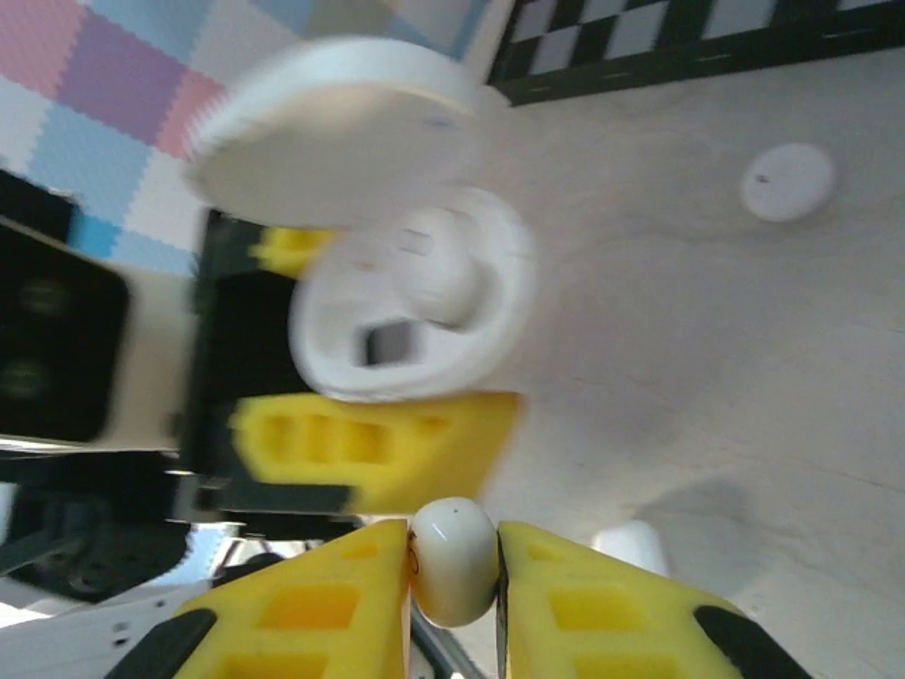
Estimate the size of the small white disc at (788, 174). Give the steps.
Physical span ≈ 4.8 cm
Edge pixels: (788, 143), (788, 221)
Span in the image = 221 − 143 = 78 px
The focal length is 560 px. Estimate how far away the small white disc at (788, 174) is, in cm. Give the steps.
Distance = focal length × physical span ÷ span in the image = 560 × 4.8 ÷ 78 = 34.5 cm
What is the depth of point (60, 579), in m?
0.22
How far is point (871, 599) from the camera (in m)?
0.27
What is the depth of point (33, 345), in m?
0.11
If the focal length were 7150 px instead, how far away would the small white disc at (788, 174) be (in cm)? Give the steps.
Distance = focal length × physical span ÷ span in the image = 7150 × 4.8 ÷ 78 = 440.0 cm
